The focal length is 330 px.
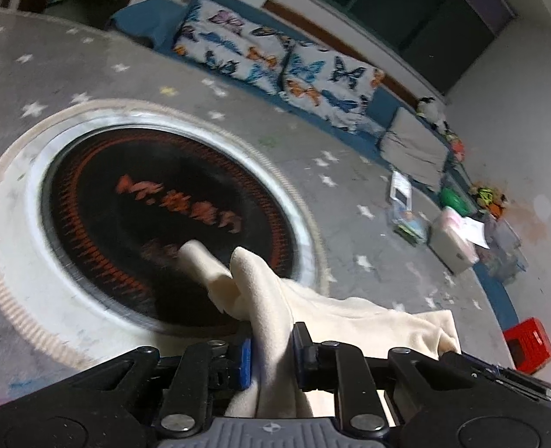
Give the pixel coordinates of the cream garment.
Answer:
(267,293)

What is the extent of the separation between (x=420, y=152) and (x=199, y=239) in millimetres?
2342

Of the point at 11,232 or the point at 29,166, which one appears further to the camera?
the point at 29,166

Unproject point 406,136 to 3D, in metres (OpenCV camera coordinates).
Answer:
(0.949, -0.651, 2.176)

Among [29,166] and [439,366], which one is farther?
[29,166]

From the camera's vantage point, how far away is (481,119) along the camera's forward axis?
96.53 inches

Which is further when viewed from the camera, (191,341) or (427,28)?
(427,28)

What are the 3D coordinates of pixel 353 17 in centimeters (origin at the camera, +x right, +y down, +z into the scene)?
(67.6, -181.1, 236.6)

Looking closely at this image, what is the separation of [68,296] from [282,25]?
6.586ft

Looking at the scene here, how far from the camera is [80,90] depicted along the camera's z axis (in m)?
0.299

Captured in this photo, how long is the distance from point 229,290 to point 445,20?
11.175 feet

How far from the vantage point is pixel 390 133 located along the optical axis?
7.160 feet

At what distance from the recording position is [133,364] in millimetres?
82

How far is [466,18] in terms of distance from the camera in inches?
91.20

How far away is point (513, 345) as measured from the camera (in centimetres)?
139.7

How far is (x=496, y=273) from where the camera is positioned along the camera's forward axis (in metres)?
1.790

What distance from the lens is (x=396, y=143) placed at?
2.172 metres

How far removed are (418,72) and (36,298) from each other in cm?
340.4
